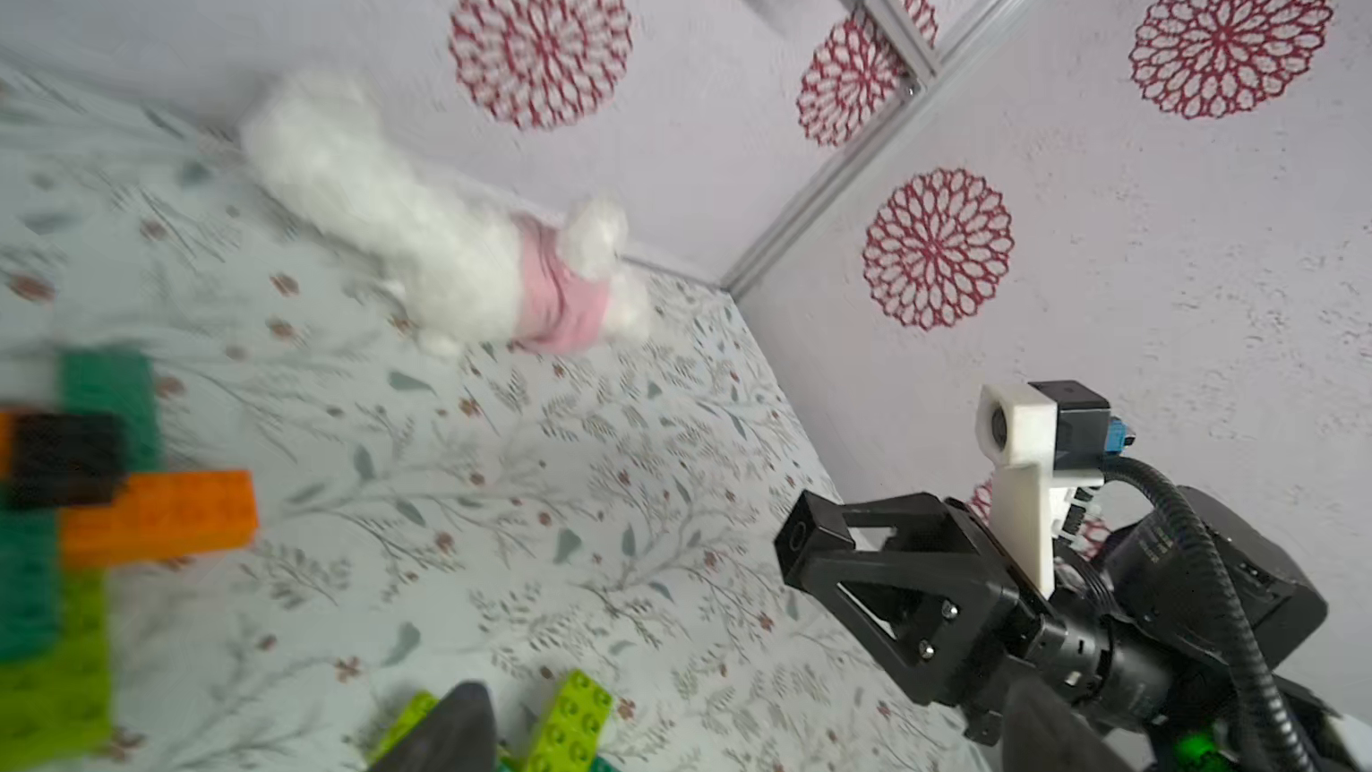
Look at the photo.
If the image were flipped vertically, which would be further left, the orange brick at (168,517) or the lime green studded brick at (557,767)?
The orange brick

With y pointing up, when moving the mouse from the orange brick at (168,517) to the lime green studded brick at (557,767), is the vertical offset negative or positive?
Negative

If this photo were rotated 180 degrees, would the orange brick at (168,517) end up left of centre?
No

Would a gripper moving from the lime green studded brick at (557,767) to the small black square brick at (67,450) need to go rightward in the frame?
No

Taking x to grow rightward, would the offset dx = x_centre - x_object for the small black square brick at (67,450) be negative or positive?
Positive

